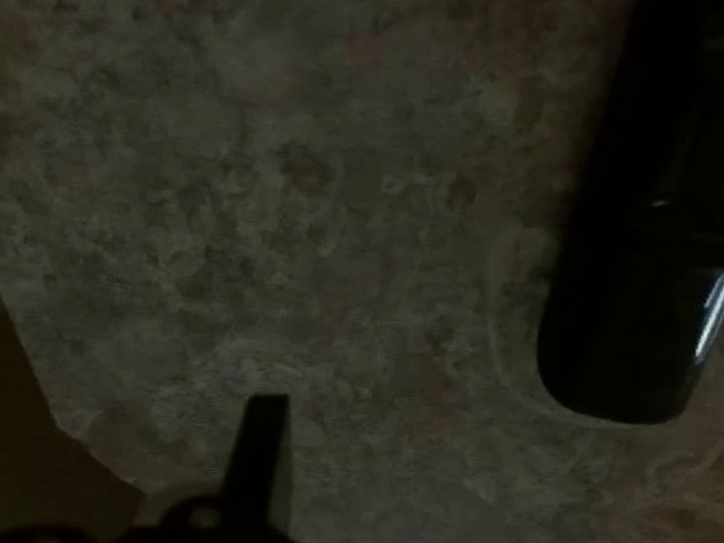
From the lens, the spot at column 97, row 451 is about eleven inches away.
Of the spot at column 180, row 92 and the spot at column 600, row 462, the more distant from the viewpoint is the spot at column 600, row 462.
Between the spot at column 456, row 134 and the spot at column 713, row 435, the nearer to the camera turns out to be the spot at column 456, row 134.
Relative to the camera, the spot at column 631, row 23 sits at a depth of eight inches.
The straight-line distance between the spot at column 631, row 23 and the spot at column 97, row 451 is eight inches.
